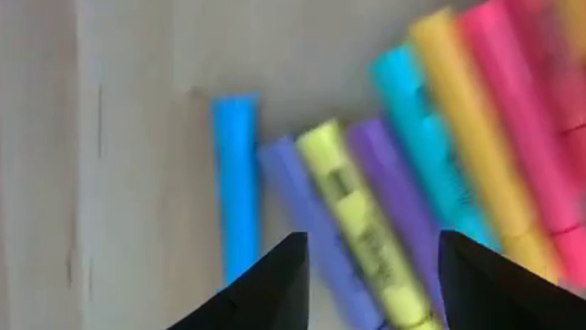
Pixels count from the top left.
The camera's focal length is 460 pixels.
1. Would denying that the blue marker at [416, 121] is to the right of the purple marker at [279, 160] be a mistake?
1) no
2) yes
2)
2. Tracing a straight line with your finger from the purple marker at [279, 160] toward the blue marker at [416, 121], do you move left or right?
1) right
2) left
1)
